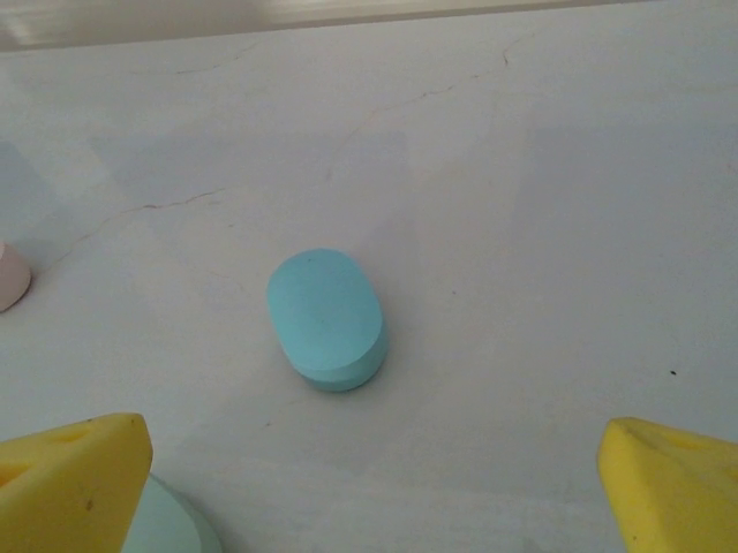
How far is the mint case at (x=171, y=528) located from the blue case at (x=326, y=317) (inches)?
Around 3 inches, point to point.

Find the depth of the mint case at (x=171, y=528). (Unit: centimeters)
Looks like 14 centimeters.

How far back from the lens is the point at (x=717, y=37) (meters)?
Somewhere near 0.30 meters.

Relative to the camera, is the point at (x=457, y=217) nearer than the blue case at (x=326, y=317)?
No.

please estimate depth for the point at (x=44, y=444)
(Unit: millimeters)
76 millimeters or so.

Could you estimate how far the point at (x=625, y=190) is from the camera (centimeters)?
22 centimeters.

